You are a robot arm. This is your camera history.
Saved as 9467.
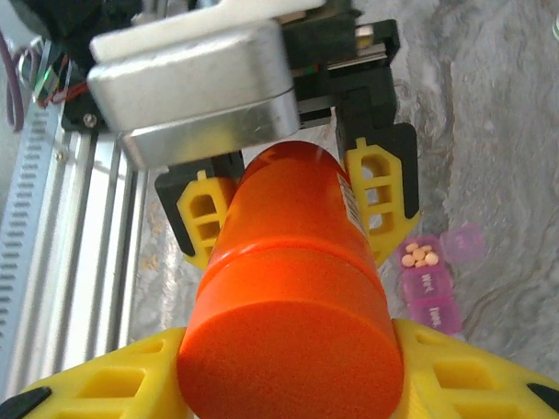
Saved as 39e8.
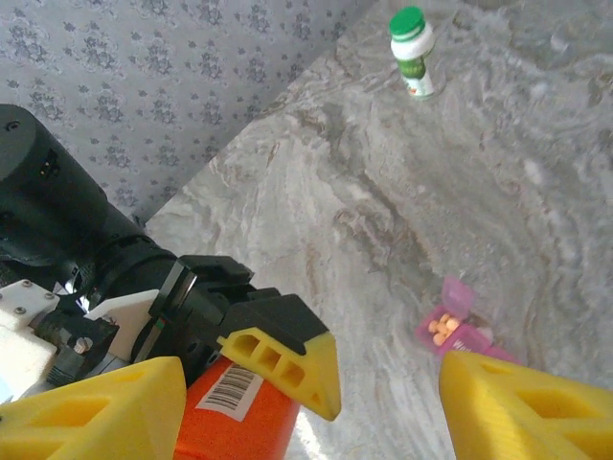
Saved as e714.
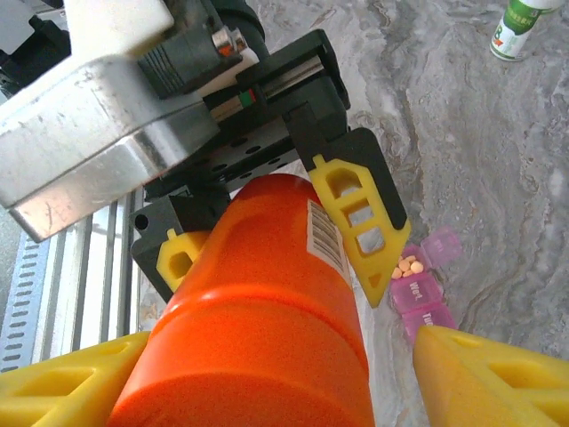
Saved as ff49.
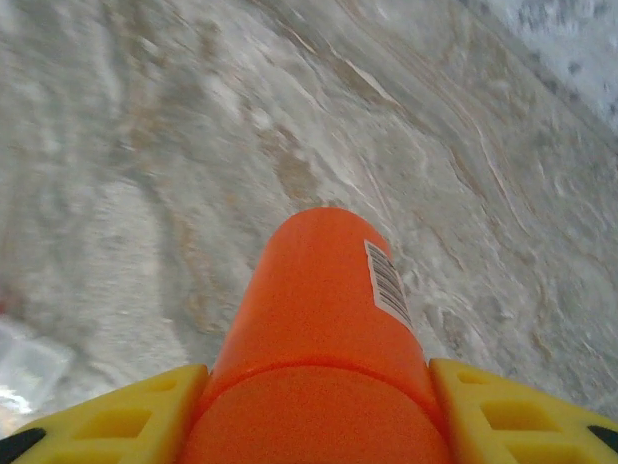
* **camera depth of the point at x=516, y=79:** 341 millimetres.
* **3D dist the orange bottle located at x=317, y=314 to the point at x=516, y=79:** 350 millimetres.
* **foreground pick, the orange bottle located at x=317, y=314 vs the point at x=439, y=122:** The orange bottle located at x=317, y=314.
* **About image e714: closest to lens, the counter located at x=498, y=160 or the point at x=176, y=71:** The point at x=176, y=71.
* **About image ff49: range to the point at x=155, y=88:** 281 millimetres.
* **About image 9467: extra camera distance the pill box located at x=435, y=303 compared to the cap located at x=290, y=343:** 239 millimetres.
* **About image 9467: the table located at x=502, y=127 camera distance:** 376 millimetres.
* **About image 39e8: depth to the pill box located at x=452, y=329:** 337 millimetres.
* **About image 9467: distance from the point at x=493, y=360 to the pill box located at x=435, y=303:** 260 millimetres.
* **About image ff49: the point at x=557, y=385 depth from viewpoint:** 336 millimetres.
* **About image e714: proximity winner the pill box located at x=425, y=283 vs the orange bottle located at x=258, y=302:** The orange bottle.
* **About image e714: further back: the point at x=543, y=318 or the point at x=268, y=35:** The point at x=268, y=35.
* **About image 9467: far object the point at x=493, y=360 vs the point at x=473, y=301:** The point at x=473, y=301.
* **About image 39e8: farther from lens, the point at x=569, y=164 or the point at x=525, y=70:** The point at x=525, y=70.
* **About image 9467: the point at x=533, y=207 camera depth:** 348 millimetres.
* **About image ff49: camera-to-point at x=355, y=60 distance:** 312 millimetres.
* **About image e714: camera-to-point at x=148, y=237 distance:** 134 millimetres.
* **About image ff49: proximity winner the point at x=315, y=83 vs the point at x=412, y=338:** The point at x=412, y=338.
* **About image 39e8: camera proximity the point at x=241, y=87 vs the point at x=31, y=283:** The point at x=31, y=283.
